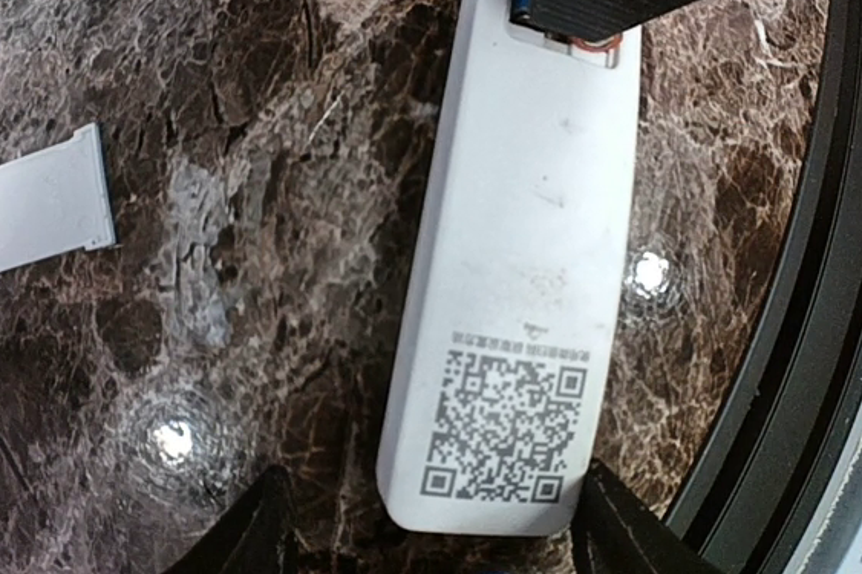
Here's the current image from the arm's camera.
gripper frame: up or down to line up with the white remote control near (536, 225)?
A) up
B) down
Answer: A
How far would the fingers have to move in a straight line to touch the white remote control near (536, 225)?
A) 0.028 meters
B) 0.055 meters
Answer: B
